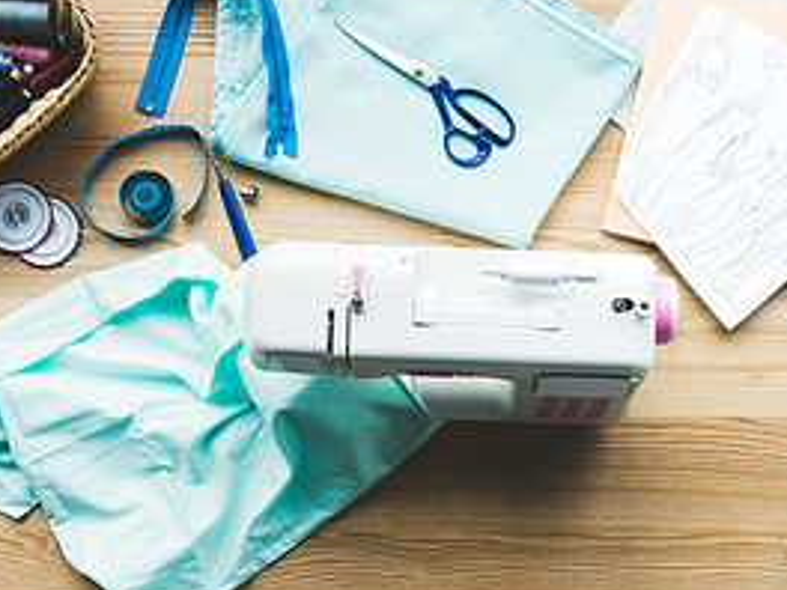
[INFO] approx. length of the scissors (meters): 0.222
[INFO] distance camera to the scissors (meters): 1.025
